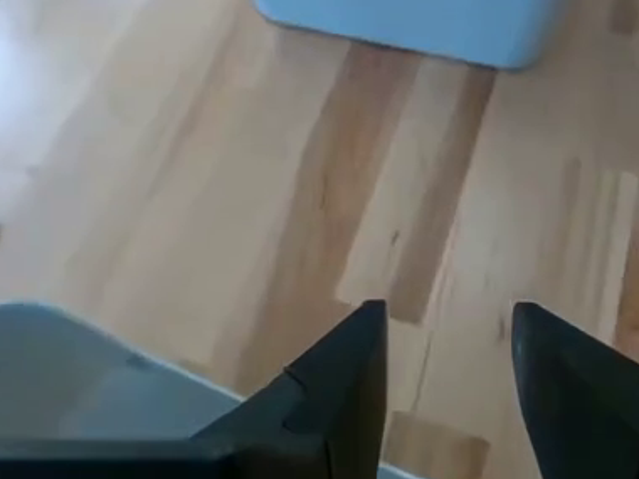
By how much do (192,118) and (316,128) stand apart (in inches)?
2.77

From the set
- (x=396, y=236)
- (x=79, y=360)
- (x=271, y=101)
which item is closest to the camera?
(x=79, y=360)

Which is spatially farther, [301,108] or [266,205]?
[301,108]

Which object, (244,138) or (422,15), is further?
(244,138)

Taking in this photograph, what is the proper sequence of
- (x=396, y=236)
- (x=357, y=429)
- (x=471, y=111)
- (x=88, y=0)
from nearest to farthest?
(x=357, y=429), (x=396, y=236), (x=471, y=111), (x=88, y=0)

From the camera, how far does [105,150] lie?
1.041ft

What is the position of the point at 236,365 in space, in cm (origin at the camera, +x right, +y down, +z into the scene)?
(-3.7, 5.8, 26.0)

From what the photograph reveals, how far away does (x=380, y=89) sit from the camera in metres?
0.31

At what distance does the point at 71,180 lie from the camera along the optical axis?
1.024ft

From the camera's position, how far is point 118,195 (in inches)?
11.99

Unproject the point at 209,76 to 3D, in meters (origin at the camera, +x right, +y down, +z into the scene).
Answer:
(-0.062, -0.094, 0.328)

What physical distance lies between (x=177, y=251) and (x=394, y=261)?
10.9 centimetres

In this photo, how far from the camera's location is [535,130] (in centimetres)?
28.5

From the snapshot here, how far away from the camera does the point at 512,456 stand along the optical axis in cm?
22.5

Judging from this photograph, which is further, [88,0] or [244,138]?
[88,0]

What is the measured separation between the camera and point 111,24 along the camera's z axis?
0.35 meters

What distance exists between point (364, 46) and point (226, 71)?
82 mm

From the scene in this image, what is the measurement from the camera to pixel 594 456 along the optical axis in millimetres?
67

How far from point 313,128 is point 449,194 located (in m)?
0.08

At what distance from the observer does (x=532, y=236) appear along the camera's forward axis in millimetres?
262

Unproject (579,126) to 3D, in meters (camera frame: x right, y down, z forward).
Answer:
(0.142, -0.062, 0.281)

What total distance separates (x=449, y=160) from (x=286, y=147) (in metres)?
0.09

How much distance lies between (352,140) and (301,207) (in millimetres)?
47
